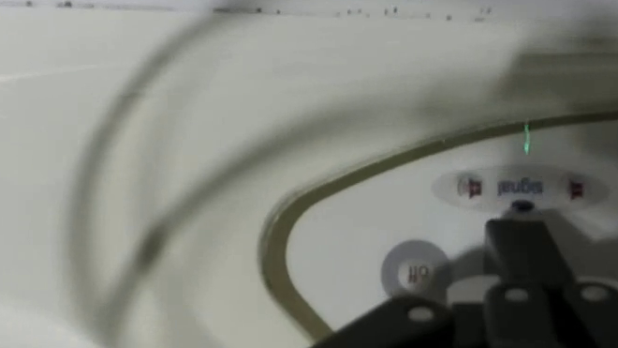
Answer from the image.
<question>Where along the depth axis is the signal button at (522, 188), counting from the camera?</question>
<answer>18.1 centimeters.</answer>
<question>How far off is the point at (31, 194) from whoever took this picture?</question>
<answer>18.9 centimeters.</answer>
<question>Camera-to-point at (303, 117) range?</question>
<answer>19.4 centimeters.</answer>
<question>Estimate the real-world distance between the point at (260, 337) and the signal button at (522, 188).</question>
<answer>7.9 centimeters.</answer>
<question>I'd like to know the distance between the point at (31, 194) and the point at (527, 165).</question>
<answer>13.2 centimeters.</answer>
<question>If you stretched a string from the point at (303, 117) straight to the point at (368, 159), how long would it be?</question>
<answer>2.2 centimeters.</answer>
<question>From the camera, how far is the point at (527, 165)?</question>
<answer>18.4 centimeters.</answer>
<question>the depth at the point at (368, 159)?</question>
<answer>18.8 centimeters.</answer>
